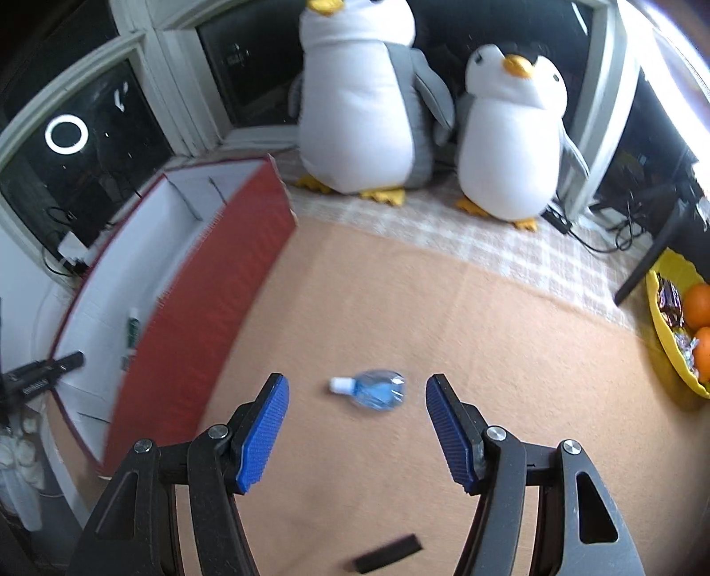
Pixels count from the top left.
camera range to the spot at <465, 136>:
233 mm
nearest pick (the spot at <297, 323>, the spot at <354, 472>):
the spot at <354, 472>
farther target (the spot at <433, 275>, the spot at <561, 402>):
the spot at <433, 275>
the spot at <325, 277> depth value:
273 mm
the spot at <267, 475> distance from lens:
186 mm
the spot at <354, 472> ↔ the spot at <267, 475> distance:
72 mm
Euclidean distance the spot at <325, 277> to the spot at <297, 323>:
55 mm
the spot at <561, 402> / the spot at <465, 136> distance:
280 mm
